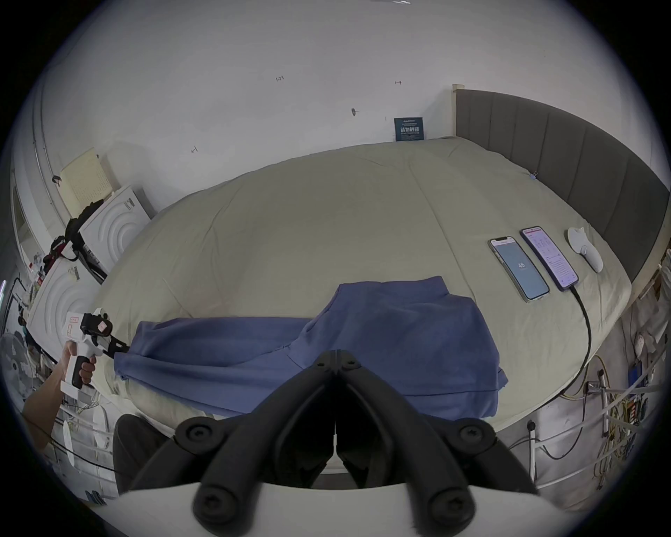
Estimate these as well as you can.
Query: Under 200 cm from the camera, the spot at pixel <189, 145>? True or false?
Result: True
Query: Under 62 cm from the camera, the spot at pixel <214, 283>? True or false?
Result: True
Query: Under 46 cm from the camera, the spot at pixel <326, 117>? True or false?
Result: False
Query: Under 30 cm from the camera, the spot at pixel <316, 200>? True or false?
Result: False
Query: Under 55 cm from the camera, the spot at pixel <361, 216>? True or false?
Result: True
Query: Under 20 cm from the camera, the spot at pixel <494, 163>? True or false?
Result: False
